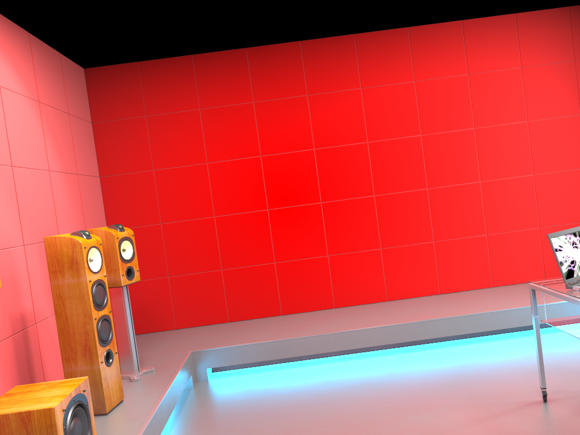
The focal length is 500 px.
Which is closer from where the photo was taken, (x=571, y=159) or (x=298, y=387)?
(x=298, y=387)

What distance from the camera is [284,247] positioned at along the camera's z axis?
4.68m

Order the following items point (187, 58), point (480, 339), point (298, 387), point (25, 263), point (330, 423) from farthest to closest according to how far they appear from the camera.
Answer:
point (187, 58) → point (480, 339) → point (298, 387) → point (25, 263) → point (330, 423)

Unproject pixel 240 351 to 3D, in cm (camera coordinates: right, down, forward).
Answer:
(-39, 104, 390)

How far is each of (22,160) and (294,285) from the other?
2.49 metres

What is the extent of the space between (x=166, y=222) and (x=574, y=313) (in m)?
3.51

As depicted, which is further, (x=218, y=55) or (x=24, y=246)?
(x=218, y=55)

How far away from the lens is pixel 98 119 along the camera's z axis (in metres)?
4.61

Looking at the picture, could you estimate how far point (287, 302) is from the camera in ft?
15.4

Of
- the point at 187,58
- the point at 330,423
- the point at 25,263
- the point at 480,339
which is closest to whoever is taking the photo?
the point at 330,423

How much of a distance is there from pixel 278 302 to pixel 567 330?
264 cm

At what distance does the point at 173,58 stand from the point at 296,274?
2.30 meters

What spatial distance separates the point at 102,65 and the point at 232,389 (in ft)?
10.2

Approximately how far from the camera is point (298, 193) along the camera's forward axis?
4.66 m

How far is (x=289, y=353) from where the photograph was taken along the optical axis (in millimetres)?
3907

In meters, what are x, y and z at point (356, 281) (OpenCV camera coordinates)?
(0.62, 0.60, 4.70)

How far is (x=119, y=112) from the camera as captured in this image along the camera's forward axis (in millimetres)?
4612

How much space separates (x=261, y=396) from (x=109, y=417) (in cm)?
105

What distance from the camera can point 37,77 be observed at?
363cm

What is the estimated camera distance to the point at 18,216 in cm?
313

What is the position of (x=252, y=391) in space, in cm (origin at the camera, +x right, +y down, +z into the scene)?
(-26, 124, 358)

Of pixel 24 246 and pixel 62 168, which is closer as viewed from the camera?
pixel 24 246

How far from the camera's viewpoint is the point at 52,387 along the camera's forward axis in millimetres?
2309
